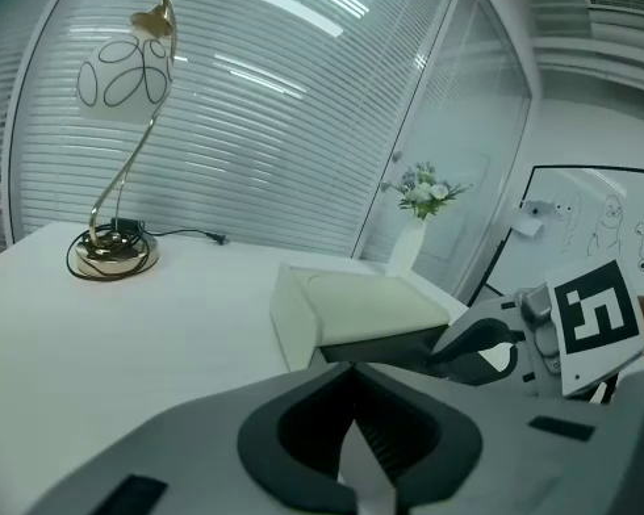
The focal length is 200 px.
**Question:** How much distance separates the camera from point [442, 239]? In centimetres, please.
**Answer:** Around 94.8 cm.

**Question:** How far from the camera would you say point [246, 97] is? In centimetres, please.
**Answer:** 40.1 cm or so.

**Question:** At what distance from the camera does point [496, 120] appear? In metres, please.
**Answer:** About 0.741 m from the camera.

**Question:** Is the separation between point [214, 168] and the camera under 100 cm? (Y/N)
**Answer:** Y.

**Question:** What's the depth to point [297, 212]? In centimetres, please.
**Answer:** The depth is 58.3 cm.

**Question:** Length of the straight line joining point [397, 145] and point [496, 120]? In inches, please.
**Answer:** Estimated: 32.7 in.

